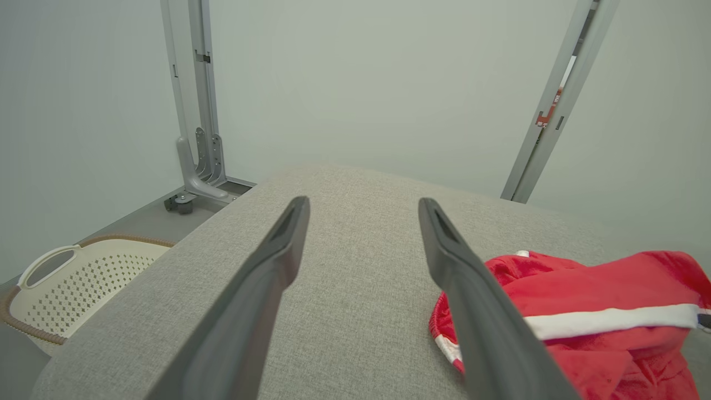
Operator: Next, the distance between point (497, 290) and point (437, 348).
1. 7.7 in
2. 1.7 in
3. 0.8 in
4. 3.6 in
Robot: 1
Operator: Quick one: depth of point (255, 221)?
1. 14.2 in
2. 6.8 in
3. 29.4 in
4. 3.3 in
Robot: 1
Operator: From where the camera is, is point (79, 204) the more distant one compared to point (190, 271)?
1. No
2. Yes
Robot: 2
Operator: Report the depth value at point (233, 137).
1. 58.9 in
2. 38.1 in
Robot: 2
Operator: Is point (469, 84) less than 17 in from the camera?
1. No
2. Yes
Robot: 1
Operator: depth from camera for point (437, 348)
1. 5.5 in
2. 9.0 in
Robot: 2
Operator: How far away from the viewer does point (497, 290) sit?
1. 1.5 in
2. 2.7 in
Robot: 2
